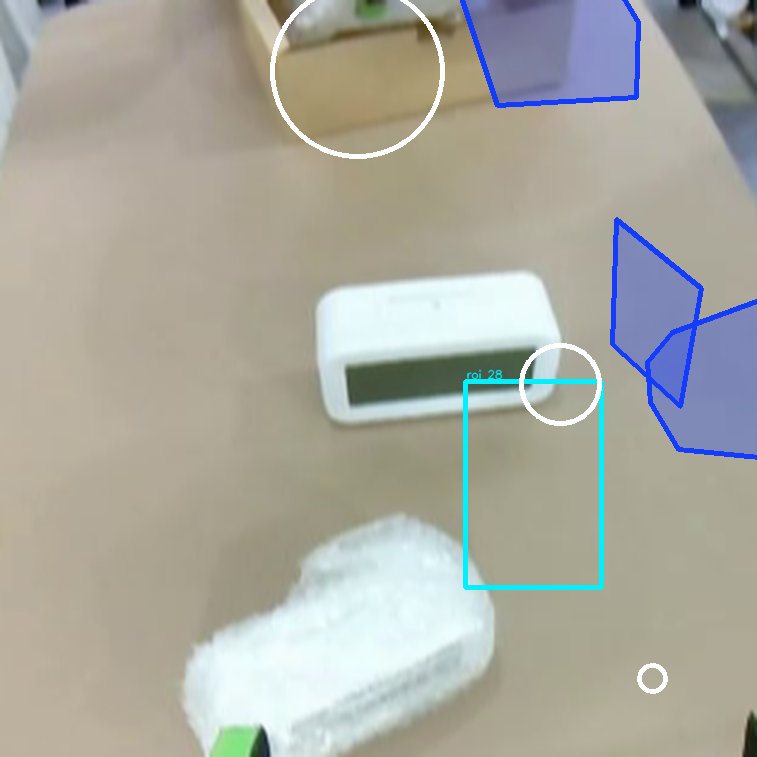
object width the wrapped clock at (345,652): 79 mm
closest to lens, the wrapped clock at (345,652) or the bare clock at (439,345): the wrapped clock
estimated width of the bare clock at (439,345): 80 mm
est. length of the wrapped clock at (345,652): 150 mm
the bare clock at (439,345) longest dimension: 135 mm
